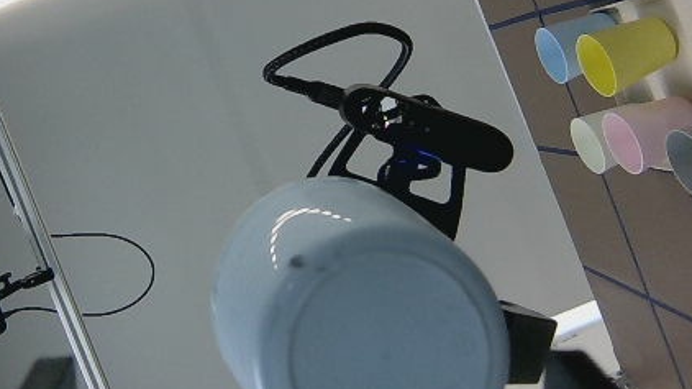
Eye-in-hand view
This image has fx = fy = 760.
the yellow cup measured width	6 cm
the yellow cup camera depth	84 cm
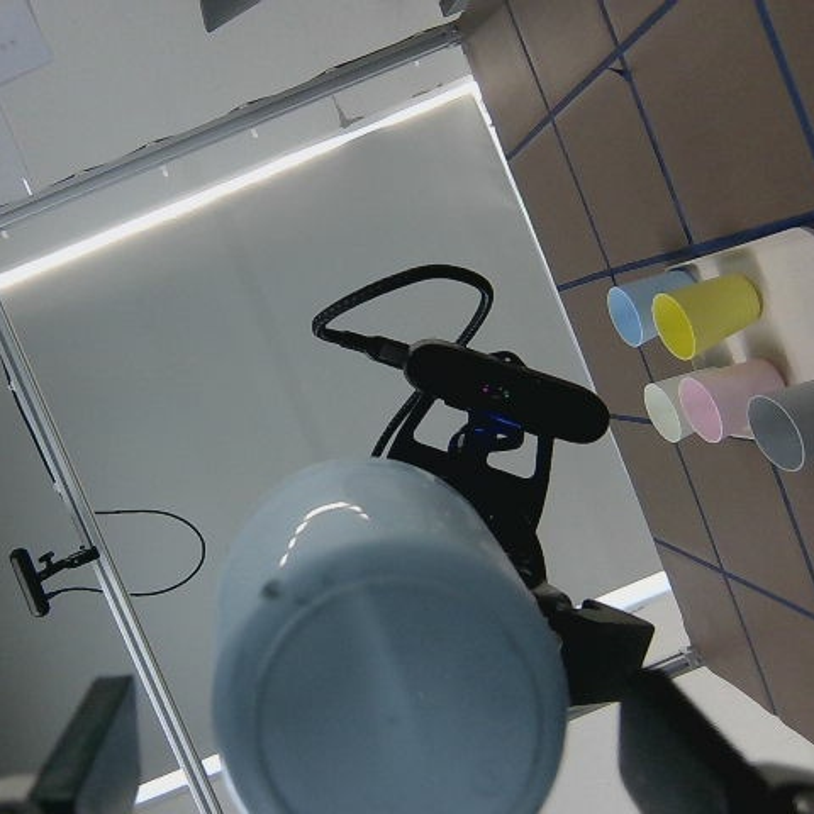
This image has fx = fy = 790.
the yellow cup camera depth	81 cm
